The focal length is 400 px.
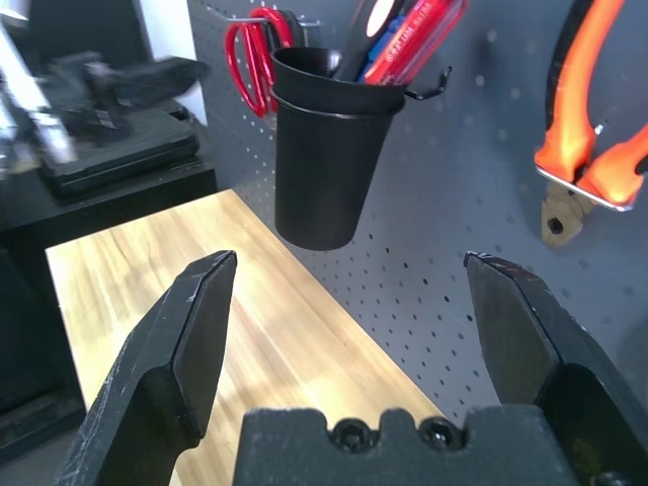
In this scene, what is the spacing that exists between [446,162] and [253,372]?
29.1 centimetres

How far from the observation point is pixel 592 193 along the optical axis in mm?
178

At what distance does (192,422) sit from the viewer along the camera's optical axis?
8.4cm

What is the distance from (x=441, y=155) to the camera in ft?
0.928

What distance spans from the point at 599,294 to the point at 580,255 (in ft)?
0.078

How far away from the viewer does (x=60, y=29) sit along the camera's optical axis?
3.758ft

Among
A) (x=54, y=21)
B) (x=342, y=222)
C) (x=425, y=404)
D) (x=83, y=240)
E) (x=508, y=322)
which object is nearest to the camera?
(x=508, y=322)

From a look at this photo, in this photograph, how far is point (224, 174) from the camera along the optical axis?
0.697 m

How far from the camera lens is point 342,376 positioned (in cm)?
42.5

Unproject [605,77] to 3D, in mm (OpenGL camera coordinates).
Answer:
(134, 76, -185)

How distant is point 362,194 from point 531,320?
0.612 feet

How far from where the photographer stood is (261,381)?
16.48 inches

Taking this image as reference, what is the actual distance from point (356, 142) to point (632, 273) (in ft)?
0.526

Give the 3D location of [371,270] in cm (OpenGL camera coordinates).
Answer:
(5.4, -3.1, -41.4)

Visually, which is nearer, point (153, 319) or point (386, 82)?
point (153, 319)

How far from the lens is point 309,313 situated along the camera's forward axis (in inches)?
19.32

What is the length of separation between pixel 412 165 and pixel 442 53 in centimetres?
8.4

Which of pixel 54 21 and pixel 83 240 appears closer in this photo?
pixel 83 240

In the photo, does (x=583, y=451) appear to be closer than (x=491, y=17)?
Yes

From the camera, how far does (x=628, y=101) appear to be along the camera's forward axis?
0.181 m

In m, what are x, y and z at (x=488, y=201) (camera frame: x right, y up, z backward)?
(0.112, 0.025, -0.264)

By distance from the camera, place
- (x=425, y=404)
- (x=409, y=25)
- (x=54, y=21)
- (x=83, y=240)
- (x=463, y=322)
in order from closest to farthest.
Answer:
(x=409, y=25)
(x=463, y=322)
(x=425, y=404)
(x=83, y=240)
(x=54, y=21)

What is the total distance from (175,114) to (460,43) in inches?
43.77
